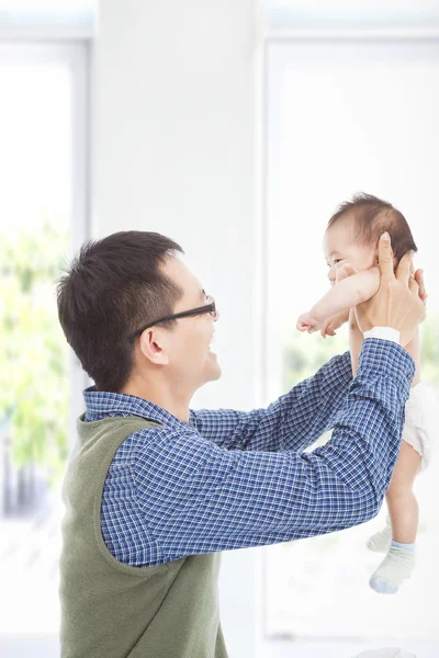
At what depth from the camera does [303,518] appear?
115cm

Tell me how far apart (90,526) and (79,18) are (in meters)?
1.96

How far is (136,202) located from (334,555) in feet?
4.55

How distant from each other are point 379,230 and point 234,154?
3.59 feet

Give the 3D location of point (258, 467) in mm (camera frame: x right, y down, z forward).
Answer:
(62, 221, 1170)

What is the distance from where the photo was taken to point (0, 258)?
8.77 ft

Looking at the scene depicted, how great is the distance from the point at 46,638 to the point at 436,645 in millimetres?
1334

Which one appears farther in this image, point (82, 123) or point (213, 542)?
point (82, 123)

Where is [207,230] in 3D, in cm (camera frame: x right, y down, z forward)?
(-4, -32, 238)

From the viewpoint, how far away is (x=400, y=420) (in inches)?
46.1

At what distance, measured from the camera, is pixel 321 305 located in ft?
4.19

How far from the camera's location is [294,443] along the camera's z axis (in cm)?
156

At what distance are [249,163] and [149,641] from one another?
1.57 m

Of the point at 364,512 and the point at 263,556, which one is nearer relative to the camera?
the point at 364,512

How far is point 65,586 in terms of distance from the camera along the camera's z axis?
129 centimetres

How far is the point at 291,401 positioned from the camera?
5.16 ft

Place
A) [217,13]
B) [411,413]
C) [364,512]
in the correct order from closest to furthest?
[364,512]
[411,413]
[217,13]

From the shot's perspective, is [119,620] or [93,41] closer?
[119,620]

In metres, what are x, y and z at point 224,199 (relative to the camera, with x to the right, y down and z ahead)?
(0.02, -0.42, 2.38)

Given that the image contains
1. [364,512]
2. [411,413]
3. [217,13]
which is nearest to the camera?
[364,512]

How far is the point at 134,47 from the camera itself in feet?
7.76

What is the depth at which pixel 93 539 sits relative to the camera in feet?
3.99

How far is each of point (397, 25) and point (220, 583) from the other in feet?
6.38
